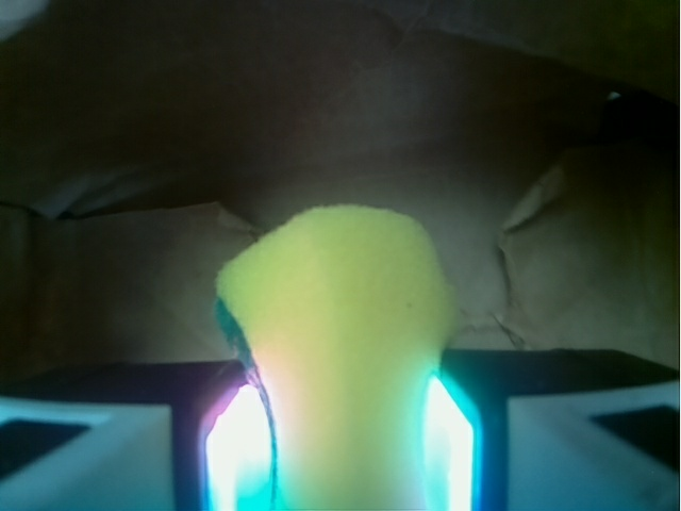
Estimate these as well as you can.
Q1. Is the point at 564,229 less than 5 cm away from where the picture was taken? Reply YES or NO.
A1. NO

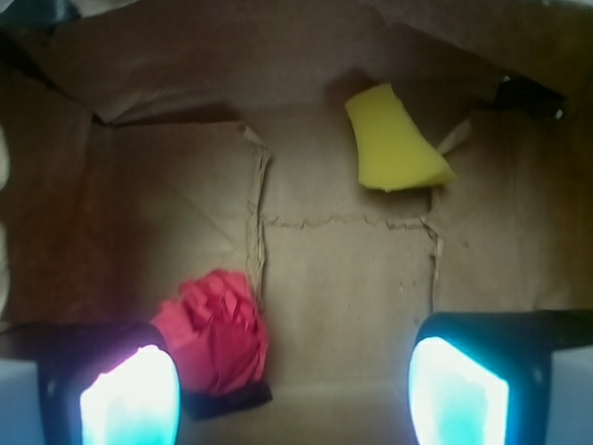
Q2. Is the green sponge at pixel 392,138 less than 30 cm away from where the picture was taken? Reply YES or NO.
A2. YES

